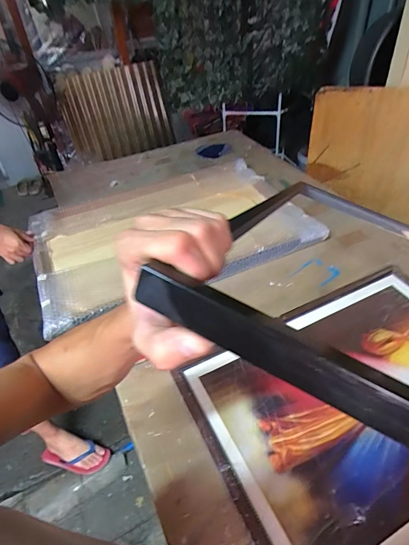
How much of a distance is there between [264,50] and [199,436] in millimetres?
2133

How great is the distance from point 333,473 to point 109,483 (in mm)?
1052

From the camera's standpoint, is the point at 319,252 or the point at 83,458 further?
the point at 83,458

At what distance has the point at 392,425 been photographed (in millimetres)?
160

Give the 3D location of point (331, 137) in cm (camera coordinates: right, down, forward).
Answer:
(57.9, -61.5, 159.7)

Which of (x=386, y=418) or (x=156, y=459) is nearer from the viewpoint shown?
(x=386, y=418)

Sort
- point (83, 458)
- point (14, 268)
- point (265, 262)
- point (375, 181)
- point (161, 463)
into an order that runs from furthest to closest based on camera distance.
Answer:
point (14, 268) > point (375, 181) > point (83, 458) > point (265, 262) > point (161, 463)

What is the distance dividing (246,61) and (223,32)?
0.249 meters

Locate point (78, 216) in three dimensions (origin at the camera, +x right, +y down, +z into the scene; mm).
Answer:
(-429, -192, 1201)

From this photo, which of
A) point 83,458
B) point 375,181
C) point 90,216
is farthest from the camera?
point 375,181

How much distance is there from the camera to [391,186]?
152.7cm

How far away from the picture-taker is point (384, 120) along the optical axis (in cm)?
144.8

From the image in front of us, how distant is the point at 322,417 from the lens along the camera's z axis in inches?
26.02

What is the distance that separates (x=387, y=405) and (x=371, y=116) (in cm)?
161.7

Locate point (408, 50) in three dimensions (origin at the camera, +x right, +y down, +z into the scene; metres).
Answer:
(0.749, -0.819, 1.293)

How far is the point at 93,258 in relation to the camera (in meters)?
1.022

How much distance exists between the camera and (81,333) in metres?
0.338

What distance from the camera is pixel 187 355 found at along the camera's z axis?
0.187m

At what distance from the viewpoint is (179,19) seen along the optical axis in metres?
1.764

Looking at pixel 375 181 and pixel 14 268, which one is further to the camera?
pixel 14 268

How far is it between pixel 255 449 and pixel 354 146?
55.41 inches

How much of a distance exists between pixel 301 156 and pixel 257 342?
102.87 inches

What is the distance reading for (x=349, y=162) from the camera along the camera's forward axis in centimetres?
160.3
